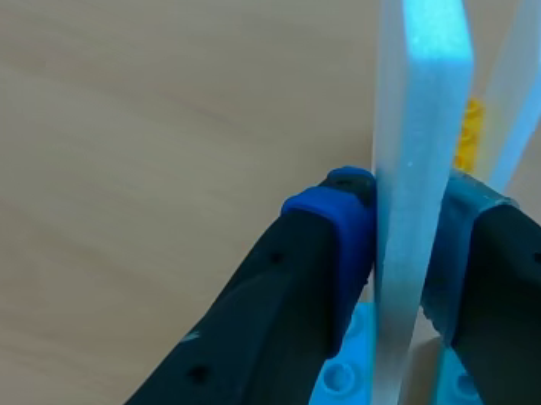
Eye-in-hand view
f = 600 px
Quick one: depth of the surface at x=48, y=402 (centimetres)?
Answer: 19.6 centimetres
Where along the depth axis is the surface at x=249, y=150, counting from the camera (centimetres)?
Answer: 25.2 centimetres
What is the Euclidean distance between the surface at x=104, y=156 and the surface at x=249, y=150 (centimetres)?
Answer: 5.8 centimetres
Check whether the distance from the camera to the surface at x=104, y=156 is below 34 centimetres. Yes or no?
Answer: yes
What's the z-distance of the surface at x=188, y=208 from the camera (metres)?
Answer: 0.236 metres
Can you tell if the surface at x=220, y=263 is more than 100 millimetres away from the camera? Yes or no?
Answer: yes
